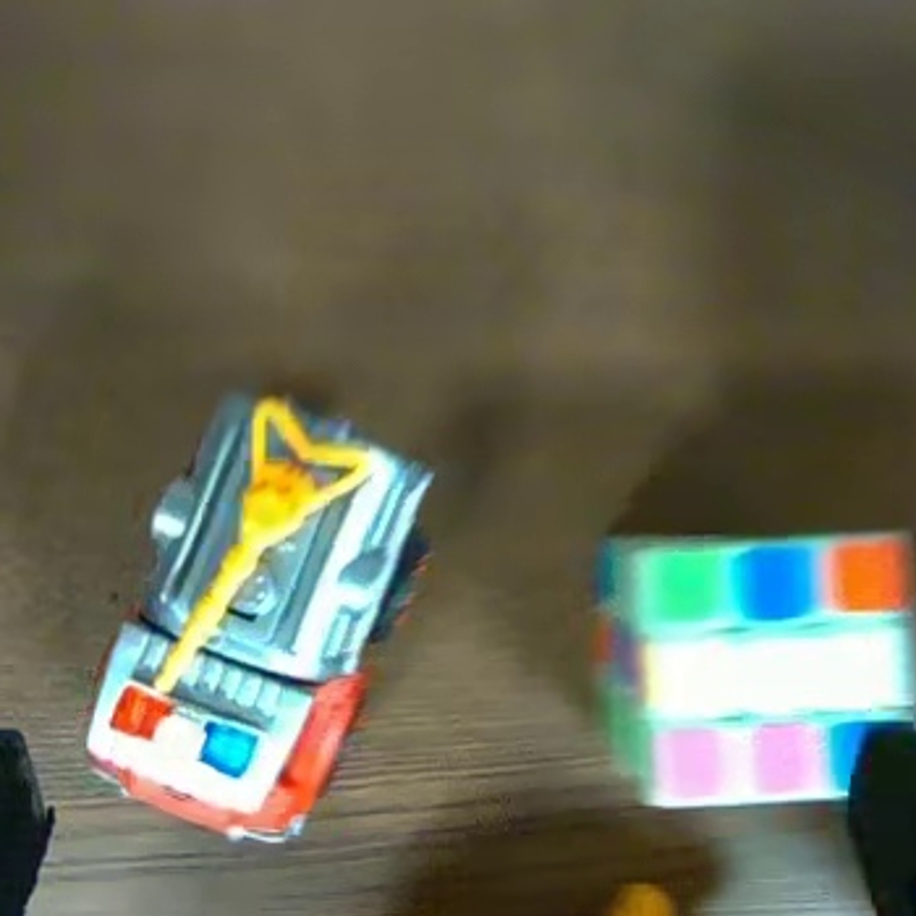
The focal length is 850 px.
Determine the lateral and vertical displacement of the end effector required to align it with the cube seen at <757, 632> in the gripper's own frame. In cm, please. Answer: The gripper should go 6.6cm to the right and 4.0cm down.
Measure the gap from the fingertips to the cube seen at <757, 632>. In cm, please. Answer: Looks like 11.2cm.
